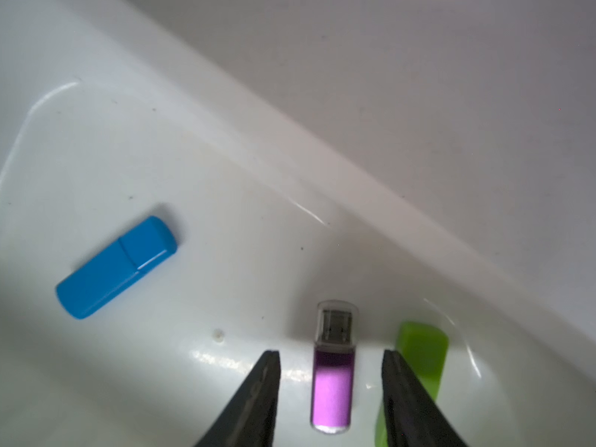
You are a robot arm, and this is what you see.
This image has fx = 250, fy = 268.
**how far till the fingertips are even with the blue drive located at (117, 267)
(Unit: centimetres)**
2.1cm along the approach axis.

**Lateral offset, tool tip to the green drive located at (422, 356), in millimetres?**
39mm right or so.

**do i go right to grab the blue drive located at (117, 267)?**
No.

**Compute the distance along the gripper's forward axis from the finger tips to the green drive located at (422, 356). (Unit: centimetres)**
0.5cm along the approach axis.

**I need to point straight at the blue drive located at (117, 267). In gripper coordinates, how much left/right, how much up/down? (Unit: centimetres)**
The gripper should go 8.5cm left and 2.7cm up.

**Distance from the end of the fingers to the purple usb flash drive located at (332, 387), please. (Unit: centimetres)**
I'd put it at 1.4cm.

